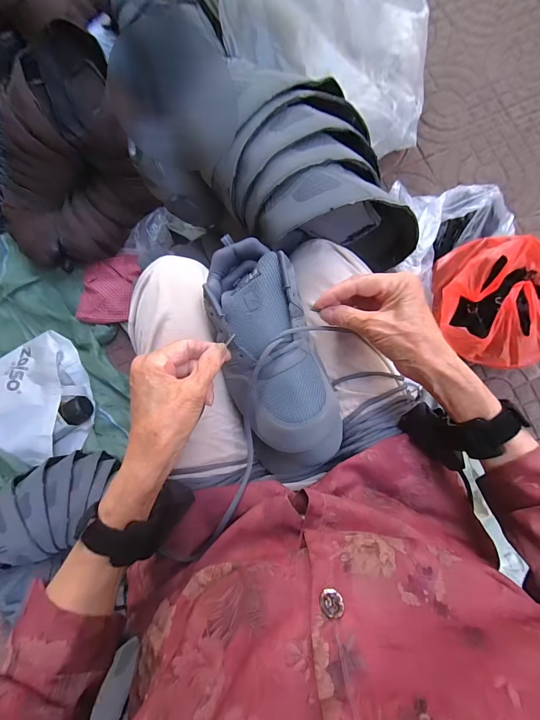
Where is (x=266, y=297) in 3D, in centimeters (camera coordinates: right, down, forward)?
(-0.4, -6.6, 33.7)

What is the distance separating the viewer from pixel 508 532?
11.25 inches

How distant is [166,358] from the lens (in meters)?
0.29

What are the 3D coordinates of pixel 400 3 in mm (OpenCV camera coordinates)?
(298, -815, 727)

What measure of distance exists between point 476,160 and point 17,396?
4.073ft

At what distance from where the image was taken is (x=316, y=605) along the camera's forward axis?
0.622 feet

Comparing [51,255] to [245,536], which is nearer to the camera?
[245,536]

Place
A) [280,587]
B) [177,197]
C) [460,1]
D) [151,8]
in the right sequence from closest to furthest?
[280,587] < [177,197] < [151,8] < [460,1]

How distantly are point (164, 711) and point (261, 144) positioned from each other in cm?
46.1

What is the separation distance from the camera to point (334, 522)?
27.6cm

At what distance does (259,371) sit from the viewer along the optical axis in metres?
0.32

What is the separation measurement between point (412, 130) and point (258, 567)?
0.93 m

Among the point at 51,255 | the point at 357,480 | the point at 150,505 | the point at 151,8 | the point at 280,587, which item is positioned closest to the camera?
the point at 280,587

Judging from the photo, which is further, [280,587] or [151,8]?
[151,8]

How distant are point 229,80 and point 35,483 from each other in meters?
0.70

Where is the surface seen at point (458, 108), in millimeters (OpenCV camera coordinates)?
(487, -649, 823)

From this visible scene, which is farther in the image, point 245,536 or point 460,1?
point 460,1

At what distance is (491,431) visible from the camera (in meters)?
0.27

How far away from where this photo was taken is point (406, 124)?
2.424ft

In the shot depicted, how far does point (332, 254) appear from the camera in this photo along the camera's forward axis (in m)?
0.41

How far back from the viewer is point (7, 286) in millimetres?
826

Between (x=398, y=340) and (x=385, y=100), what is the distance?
735 mm

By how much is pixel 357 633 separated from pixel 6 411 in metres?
0.81
